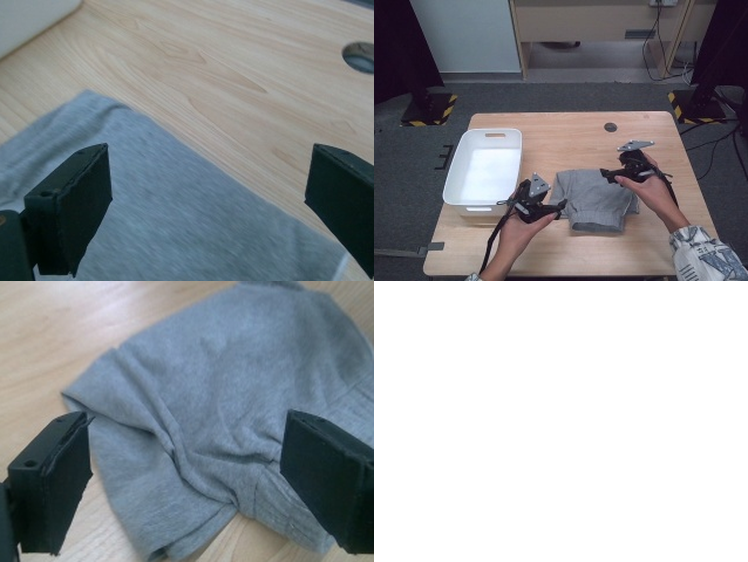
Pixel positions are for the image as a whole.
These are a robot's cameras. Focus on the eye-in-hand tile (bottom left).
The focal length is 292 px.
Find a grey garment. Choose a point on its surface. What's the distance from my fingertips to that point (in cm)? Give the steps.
Where the fingertips would meet: at (182, 429), depth ~ 11.2 cm
Grey garment: at (246, 418), depth ~ 18.8 cm
Ahead = object depth - fingertip depth = 18.8 - 11.2 = 7.6 cm
Right of the fingertips ~ 4.9 cm
Down from the fingertips ~ -0.2 cm
Total distance = sqrt(ahead**2 + right**2 + down**2) = sqrt(7.6**2 + 4.9**2 + (-0.2)**2) = 9.0 cm
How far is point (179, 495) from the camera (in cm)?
17.9
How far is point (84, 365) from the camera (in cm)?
26.5
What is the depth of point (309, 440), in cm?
7.8
